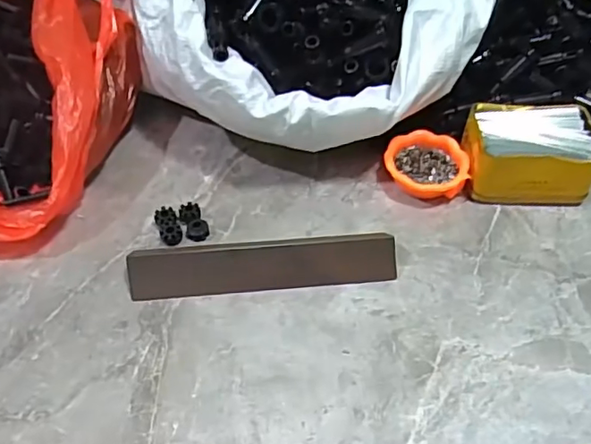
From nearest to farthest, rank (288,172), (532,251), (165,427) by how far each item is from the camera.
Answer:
(165,427) → (532,251) → (288,172)

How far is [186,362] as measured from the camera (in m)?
0.417

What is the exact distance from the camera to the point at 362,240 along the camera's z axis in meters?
0.469

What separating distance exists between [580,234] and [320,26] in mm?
307

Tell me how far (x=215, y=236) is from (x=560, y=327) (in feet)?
0.967

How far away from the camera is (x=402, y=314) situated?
448mm

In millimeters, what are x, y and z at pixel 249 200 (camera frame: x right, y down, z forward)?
(-43, -21, 526)

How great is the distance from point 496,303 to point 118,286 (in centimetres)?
31.1

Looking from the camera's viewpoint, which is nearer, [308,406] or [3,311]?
[308,406]

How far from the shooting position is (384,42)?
1.671ft

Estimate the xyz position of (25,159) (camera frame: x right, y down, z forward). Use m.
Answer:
(-0.251, -0.058, 0.519)

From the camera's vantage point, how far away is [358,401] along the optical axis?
0.400 m

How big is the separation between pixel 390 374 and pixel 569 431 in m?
0.127

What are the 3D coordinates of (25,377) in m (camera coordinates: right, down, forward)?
(-0.198, 0.114, 0.410)

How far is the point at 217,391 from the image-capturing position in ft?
1.322

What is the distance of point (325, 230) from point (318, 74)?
0.508 ft

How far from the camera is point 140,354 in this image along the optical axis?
422mm

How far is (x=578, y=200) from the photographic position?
1.722ft

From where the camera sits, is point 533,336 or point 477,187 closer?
point 533,336

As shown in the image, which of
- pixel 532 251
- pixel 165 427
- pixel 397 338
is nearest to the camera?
pixel 165 427

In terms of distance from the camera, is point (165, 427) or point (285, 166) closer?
point (165, 427)

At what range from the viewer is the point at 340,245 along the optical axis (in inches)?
18.34

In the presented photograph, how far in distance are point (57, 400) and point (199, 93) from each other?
26.6 cm
